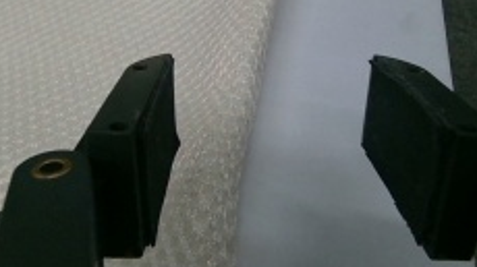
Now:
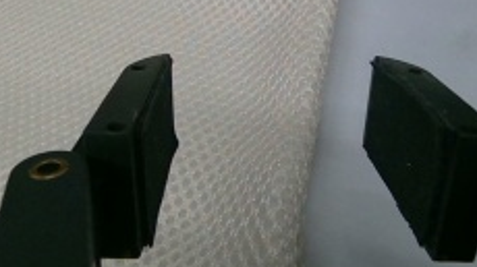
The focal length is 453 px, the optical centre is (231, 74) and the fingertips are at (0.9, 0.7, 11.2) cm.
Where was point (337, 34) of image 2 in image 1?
[275, 27]
